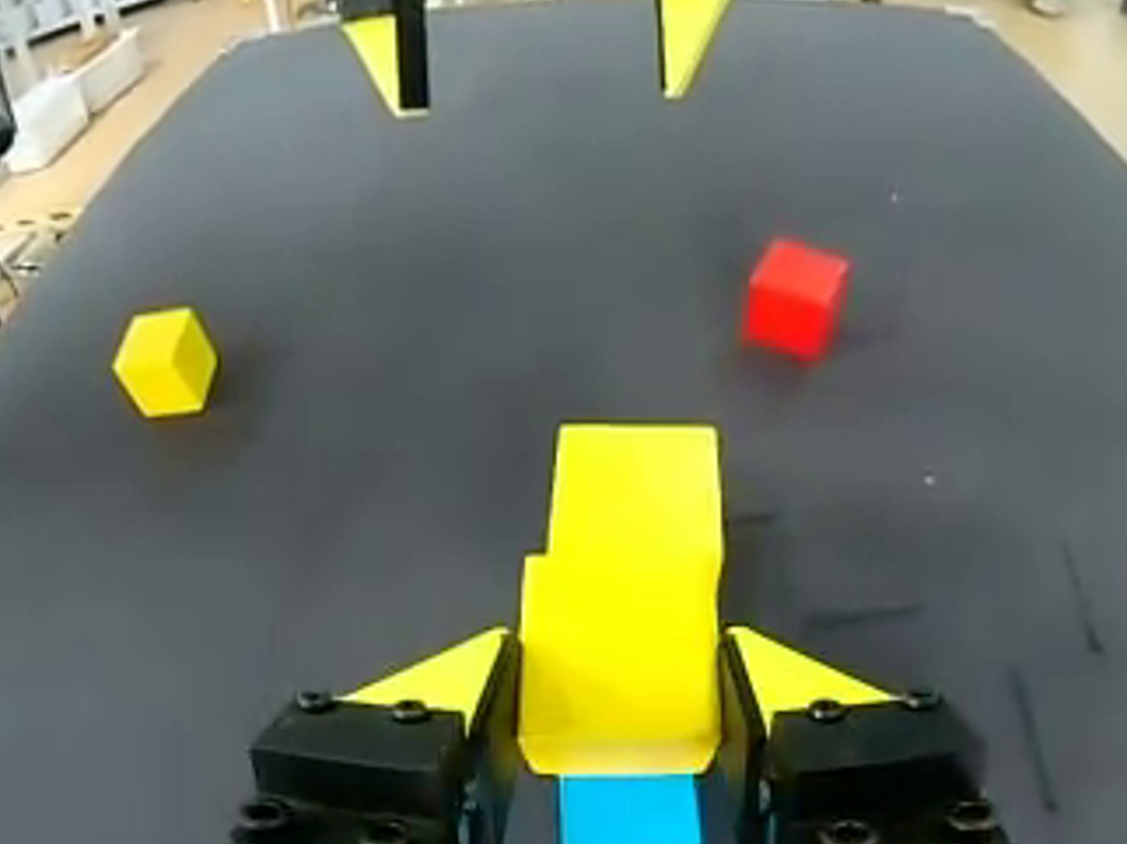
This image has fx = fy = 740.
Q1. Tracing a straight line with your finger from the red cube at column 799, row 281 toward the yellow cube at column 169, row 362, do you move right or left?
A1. left

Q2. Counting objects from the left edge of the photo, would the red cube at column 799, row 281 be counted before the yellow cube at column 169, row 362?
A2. no

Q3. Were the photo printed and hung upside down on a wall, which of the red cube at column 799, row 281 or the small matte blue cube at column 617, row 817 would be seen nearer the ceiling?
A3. the small matte blue cube

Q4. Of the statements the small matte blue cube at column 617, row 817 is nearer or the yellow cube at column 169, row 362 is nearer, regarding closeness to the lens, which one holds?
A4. the small matte blue cube is nearer

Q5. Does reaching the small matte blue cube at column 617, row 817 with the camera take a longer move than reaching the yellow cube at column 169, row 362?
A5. no

